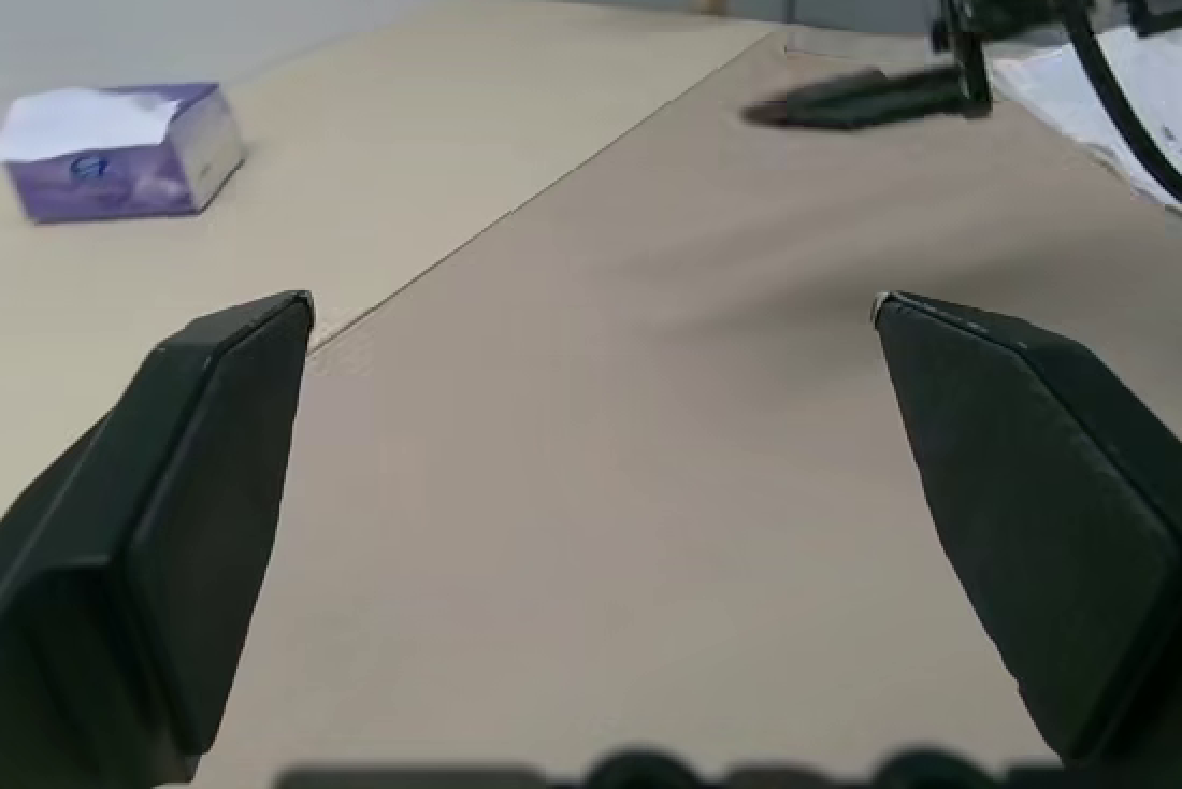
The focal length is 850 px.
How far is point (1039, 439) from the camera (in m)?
0.073
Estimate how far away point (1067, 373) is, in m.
0.073
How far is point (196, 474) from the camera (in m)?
0.067
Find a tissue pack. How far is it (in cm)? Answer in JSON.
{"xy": [117, 153], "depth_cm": 49.4}
